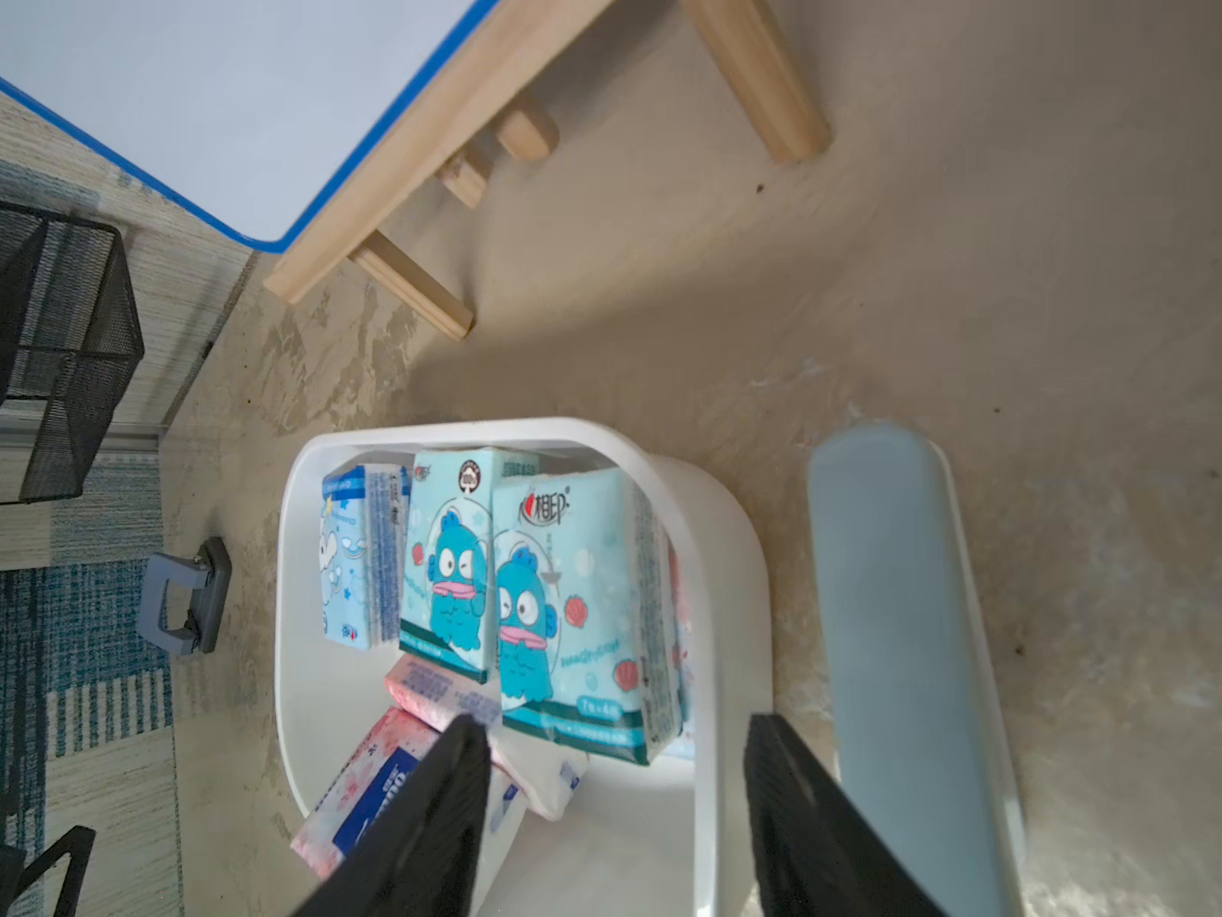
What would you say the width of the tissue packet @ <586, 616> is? 5.5 centimeters
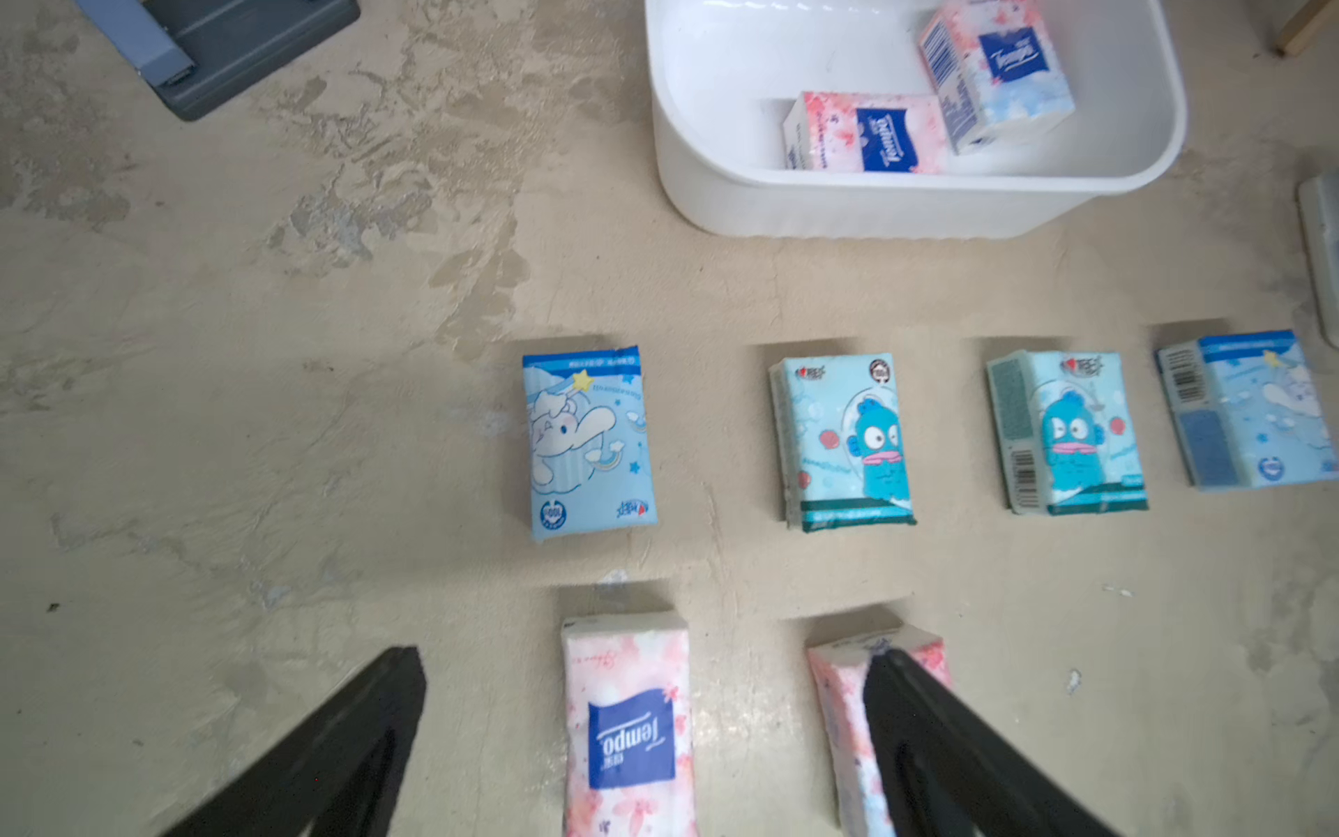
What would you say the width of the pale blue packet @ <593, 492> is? 4.7 centimeters
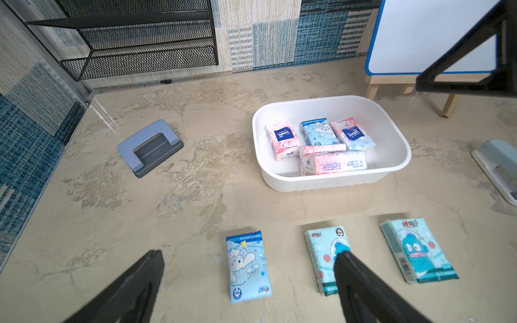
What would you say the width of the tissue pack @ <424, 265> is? 5.5 centimeters
